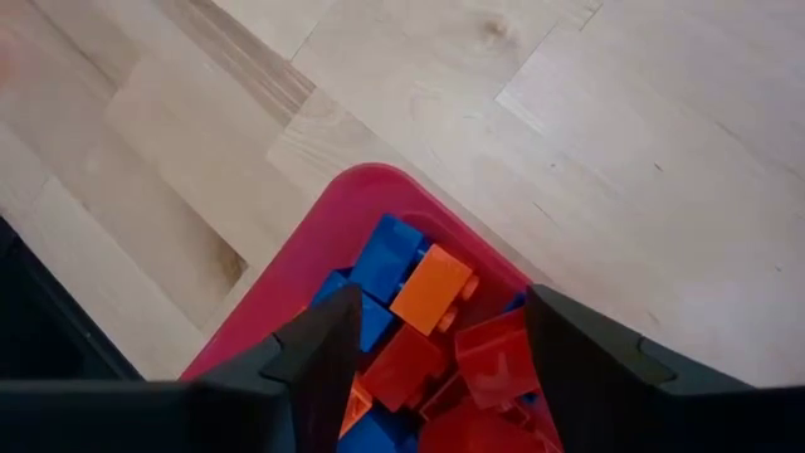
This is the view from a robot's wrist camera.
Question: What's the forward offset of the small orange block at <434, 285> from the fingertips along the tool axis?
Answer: About 3.9 cm along the axis.

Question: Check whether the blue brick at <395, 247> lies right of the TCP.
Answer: nope

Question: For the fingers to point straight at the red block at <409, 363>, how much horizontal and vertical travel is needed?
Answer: Translate 0.9 cm to the left and 4.8 cm down.

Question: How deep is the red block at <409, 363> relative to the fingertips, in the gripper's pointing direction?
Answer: About 3.3 cm along the axis.

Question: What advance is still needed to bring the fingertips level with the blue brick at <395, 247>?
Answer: Looks like 4.8 cm.

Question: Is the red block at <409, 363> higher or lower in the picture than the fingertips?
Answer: The red block at <409, 363> is lower in the picture.

